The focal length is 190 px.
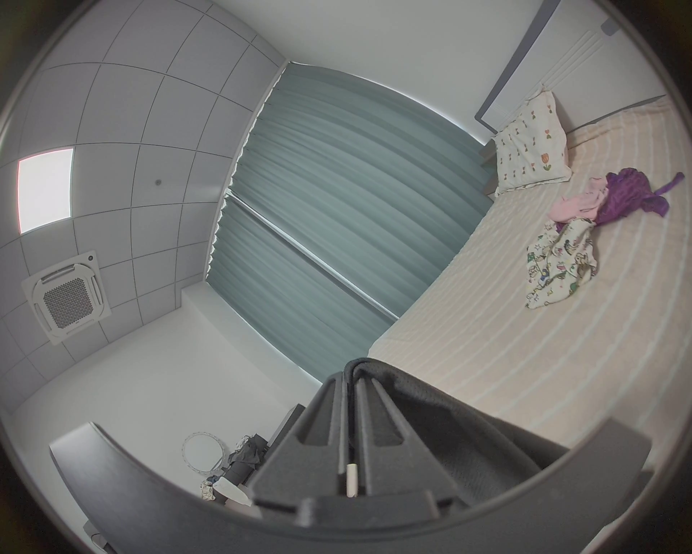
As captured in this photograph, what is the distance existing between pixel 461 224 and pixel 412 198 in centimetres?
48.6

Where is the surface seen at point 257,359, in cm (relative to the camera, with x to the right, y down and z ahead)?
(-122.0, 113.3, 231.6)

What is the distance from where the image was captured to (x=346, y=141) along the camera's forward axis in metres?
1.500

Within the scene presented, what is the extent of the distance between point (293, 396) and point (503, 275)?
8.585 ft

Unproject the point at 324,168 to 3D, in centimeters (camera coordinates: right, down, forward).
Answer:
(-20.0, -104.4, 164.0)

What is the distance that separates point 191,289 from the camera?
244.5cm

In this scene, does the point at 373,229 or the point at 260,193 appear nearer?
the point at 373,229

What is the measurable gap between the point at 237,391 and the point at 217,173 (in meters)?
2.704

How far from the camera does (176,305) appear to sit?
7.742ft

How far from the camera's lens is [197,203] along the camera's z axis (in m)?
1.801

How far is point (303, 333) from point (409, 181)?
208.3 cm

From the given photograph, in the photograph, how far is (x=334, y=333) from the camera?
7.160 ft

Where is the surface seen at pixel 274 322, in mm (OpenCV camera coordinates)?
(-972, 620, 2433)

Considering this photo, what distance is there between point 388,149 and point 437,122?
0.508 m

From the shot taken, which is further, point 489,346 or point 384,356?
point 384,356

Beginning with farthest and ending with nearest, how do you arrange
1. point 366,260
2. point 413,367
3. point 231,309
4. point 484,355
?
point 231,309
point 366,260
point 413,367
point 484,355

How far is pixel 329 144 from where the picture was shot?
155.0 cm

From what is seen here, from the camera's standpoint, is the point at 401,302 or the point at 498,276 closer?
the point at 498,276

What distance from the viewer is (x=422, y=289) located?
1705 mm

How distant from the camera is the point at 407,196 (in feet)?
4.949

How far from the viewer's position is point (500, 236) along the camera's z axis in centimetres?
78.1

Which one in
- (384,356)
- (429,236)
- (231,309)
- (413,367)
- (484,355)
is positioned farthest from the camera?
(231,309)

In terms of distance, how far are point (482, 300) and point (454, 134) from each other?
1485 mm
